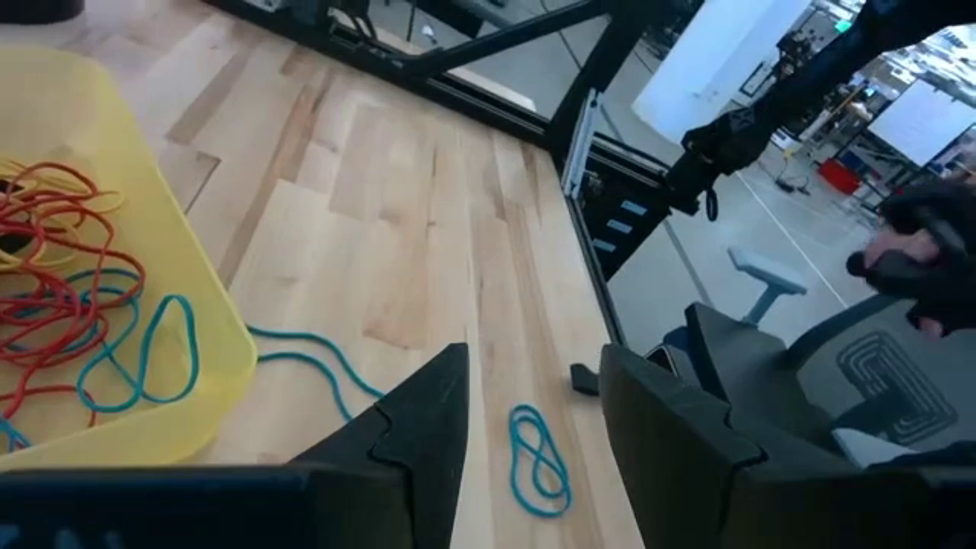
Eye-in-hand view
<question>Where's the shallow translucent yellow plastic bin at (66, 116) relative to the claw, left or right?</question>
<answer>left</answer>
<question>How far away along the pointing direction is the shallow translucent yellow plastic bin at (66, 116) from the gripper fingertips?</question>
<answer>9.4 inches</answer>
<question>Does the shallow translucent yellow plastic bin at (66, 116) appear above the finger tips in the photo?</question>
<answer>yes</answer>
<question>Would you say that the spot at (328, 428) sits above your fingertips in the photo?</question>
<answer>no</answer>
